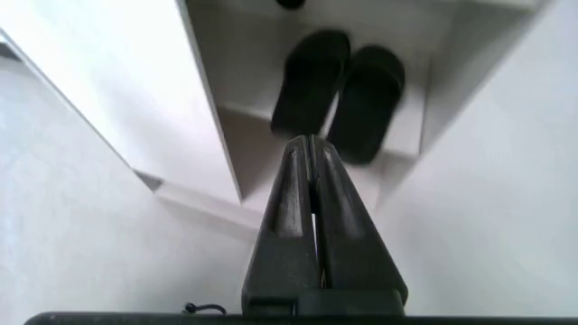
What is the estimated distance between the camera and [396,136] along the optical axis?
0.419 meters

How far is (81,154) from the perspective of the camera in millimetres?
852

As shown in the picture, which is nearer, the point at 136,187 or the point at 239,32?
the point at 239,32

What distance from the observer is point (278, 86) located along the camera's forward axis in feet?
1.522

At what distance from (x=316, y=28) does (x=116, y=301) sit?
0.729 meters

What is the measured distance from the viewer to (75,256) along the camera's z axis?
28.03 inches

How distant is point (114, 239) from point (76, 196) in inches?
7.25

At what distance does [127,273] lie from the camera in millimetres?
696

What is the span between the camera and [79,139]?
880mm

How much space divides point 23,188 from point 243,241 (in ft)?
2.119

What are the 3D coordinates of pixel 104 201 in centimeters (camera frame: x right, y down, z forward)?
(-48.3, 10.4, 77.6)

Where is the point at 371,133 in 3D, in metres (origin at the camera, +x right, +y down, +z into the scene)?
(0.115, -0.040, 0.398)

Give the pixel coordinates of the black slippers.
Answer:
[339,86]

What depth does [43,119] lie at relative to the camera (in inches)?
35.89

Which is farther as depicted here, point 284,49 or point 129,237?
point 129,237

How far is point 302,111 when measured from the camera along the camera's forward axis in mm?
428

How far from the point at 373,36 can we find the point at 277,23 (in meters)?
0.160
